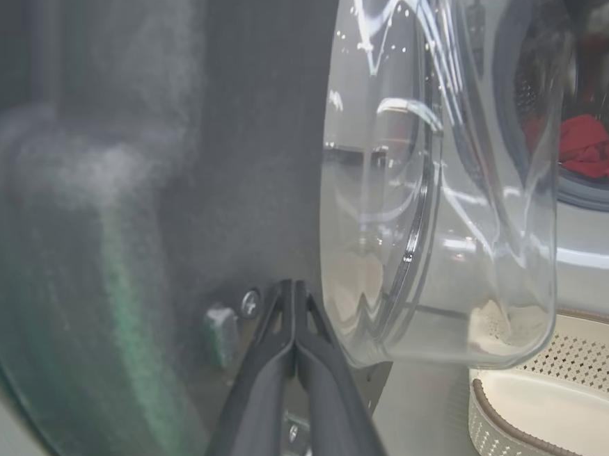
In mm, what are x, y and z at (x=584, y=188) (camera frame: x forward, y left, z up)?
(438, -356, 50)

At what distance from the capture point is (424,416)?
19.28 inches

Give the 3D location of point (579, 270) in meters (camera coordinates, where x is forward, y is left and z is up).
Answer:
(0.482, -0.390, -0.061)

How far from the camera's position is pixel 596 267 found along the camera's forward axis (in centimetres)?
46.8

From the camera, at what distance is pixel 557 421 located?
472 millimetres

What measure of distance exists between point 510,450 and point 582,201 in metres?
0.332

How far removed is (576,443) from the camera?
44.9 centimetres

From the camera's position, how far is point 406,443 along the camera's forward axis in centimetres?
46.0

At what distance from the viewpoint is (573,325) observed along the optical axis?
509 millimetres

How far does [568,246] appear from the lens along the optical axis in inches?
18.54

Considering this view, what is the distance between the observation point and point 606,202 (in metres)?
0.431

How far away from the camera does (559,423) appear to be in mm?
469

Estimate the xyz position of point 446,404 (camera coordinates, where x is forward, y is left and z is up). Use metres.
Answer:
(0.499, -0.215, -0.268)
